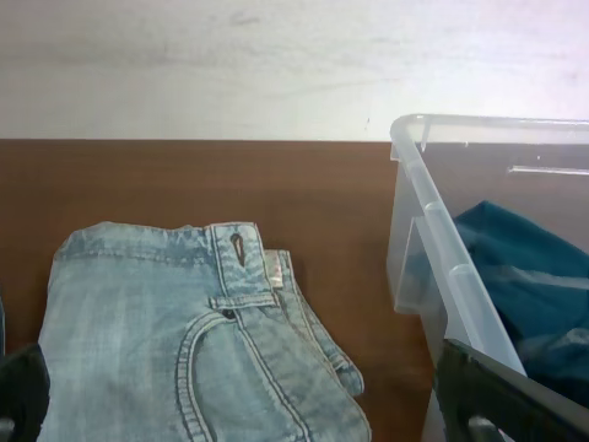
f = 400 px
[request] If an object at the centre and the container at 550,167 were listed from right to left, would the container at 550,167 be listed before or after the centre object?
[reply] before
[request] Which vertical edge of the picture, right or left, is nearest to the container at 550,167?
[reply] right
